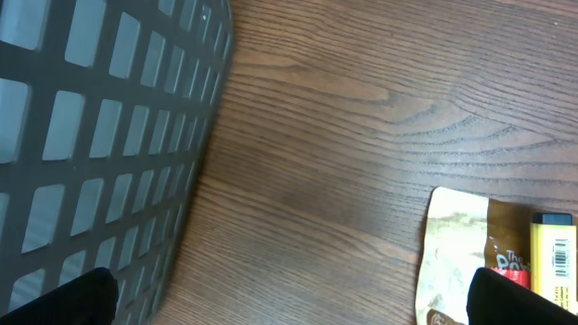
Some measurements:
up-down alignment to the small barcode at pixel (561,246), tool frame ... 71 millimetres down.
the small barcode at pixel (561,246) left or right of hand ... Right.
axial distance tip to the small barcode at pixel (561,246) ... 105 millimetres.
